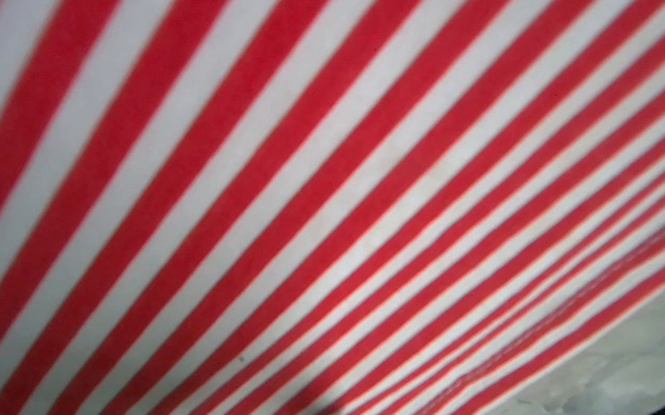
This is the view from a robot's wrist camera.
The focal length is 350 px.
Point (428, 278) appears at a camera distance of 8.3 cm.
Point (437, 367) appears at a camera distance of 10.3 cm.
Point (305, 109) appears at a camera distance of 5.4 cm.
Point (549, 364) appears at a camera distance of 12.2 cm.
